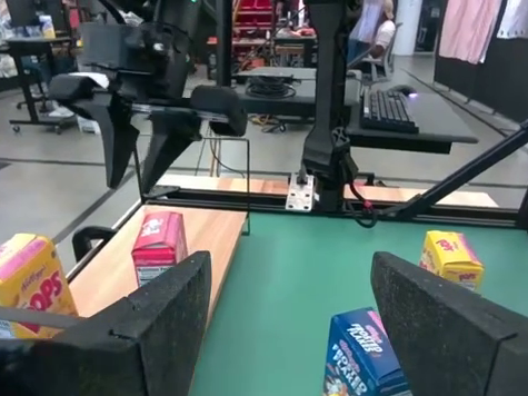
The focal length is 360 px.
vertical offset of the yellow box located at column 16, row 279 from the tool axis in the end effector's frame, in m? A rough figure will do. 0.11 down
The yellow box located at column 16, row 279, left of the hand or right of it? left
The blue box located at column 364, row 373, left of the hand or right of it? right
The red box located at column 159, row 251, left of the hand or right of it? left
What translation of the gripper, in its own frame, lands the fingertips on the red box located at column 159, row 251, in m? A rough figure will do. 0.10 left, then 0.10 down, then 0.20 forward
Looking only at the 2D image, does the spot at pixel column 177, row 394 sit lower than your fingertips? yes
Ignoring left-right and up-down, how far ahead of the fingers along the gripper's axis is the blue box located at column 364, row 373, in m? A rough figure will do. 0.12
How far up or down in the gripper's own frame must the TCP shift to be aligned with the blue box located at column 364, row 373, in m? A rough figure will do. 0.16 down
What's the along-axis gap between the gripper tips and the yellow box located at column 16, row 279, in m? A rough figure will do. 0.16
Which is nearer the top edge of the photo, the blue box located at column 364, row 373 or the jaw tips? the jaw tips
